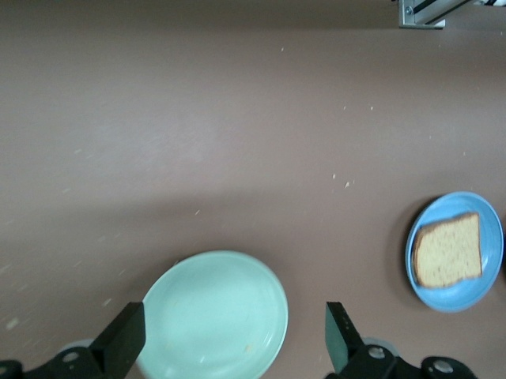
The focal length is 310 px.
how much further does the gripper need to advance to be level with the bread slice
In inches, please. Digits only.
12.4
If you want to line up with the bread slice, is it a left or a right move?
right
